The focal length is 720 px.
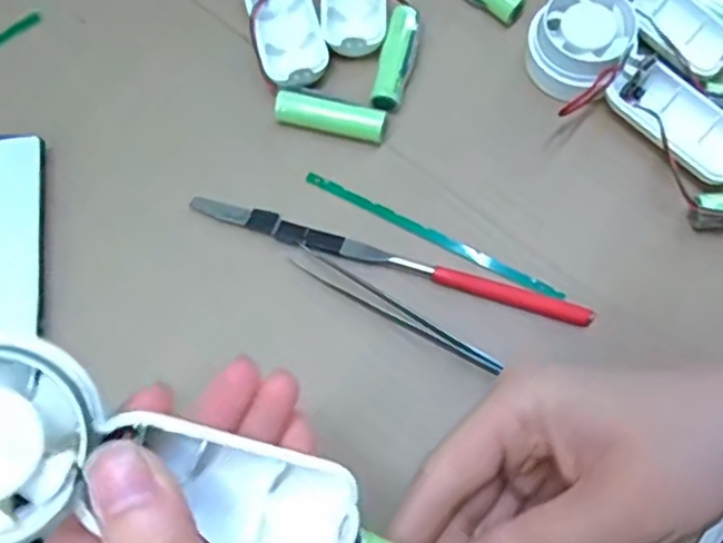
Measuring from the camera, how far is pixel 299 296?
0.310m

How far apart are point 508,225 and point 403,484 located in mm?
121

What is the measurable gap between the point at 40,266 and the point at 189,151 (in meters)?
0.081

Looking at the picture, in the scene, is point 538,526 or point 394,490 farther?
point 394,490

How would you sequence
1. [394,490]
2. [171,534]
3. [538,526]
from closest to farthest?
1. [171,534]
2. [538,526]
3. [394,490]

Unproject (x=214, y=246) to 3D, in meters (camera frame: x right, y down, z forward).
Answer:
(-0.065, -0.011, 0.317)

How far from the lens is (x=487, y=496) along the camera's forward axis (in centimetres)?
23.0

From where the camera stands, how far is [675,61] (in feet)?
1.067

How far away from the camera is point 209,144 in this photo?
1.084ft

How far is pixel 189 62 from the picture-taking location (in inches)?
13.50

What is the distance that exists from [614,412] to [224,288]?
0.562ft

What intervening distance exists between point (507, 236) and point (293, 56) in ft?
0.427

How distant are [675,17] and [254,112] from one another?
205mm

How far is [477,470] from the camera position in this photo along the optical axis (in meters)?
0.215

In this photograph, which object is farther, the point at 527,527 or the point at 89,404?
the point at 527,527

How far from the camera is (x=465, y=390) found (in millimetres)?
294

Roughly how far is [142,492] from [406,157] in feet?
0.704

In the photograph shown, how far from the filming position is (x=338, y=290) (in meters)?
0.308

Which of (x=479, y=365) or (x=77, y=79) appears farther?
(x=77, y=79)

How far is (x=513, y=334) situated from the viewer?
29.9cm

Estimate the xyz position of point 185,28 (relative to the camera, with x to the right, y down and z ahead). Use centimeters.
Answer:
(-8.6, -11.8, 35.1)

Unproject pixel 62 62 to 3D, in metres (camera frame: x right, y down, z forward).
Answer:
(-0.141, -0.099, 0.342)

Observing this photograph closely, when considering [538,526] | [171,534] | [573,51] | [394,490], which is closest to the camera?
[171,534]
